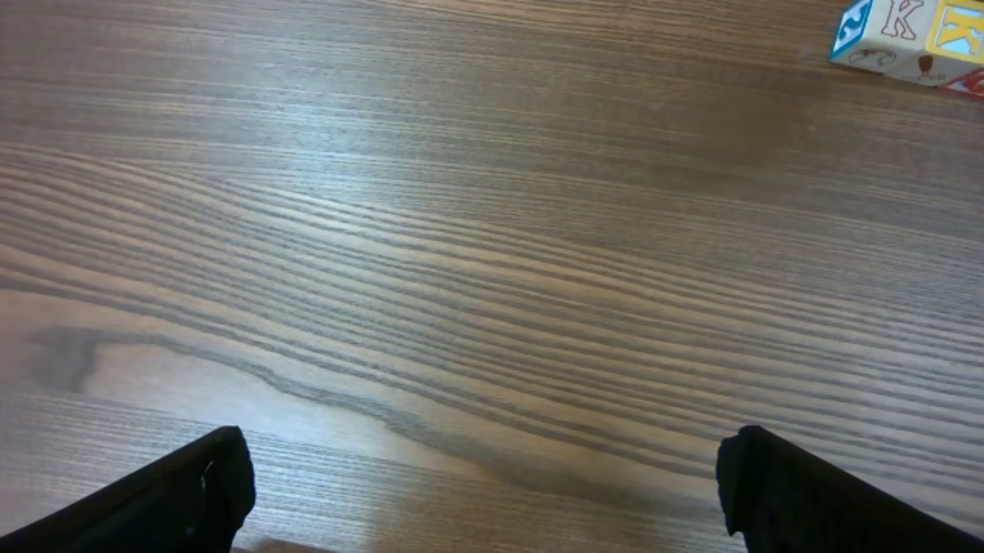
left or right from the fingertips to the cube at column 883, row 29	Right
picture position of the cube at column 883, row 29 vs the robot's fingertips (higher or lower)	Higher
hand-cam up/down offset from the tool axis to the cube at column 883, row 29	Up by 7.5 cm
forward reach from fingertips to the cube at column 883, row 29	20.9 cm
